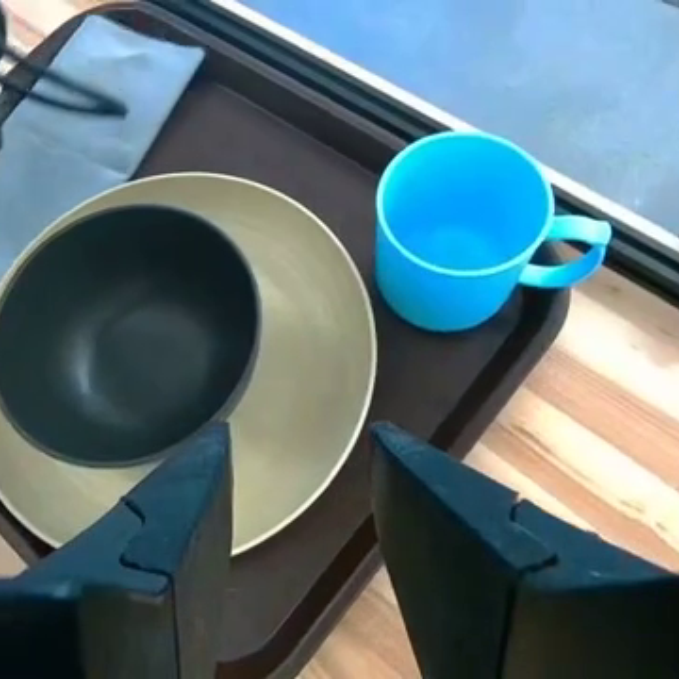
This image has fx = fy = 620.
Q: Measured only along the gripper's pointing direction, how far away from the fingertips is the beige plate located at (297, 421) in m? Use a full sentence.
A: Ignoring sideways offset, the beige plate is ahead of the fingertips along the gripper's pointing direction by 0.230 metres.
Q: Measure the gap from the fingertips to the blue cup. Measure in m. Use a full sentence.
A: The gap from the gripper tips to the blue cup is around 0.302 metres.
Q: How far the fingers are from the grey napkin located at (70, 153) in m? Use a full sentence.
A: The grey napkin is located 0.422 metres from the end effector's fingertips.
Q: Do we move right or left to line up with the dark bowl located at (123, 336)? Use a full sentence.
A: To line up with the dark bowl, the gripper must shift left.
Q: Is 0.2 metres more than the distance from the fingertips to the tray located at (253, 129)?
A: no
Q: How far must the end effector move forward until its tips are level with the dark bowl in m? Use a full sentence.
A: For the fingertips to be even with the dark bowl, the arm must advance 0.263 metres.
